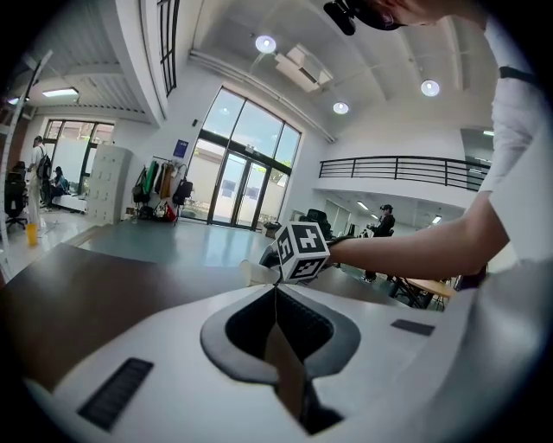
Roughly how far is pixel (167, 254) from pixel (225, 198) in the actual scene? Report lengths in m. Just the number. 2.85
In this picture, how far from the camera is pixel (309, 150)? Report lengths in m. Just the number. 5.20
i need the depth for pixel (308, 236)
Report lengths in m. Just the number. 0.22
Compute the depth of pixel (191, 270) in camera coordinates. Report lengths in m. Just the number. 0.42
Give me the range from the camera to pixel (167, 254). Report lengths in m. Just the number. 1.67
How far off is pixel (214, 167) from whoever took this picture? Report lengths in m. Just the number. 3.74
Is pixel (320, 121) at less than 3 m from the camera? no
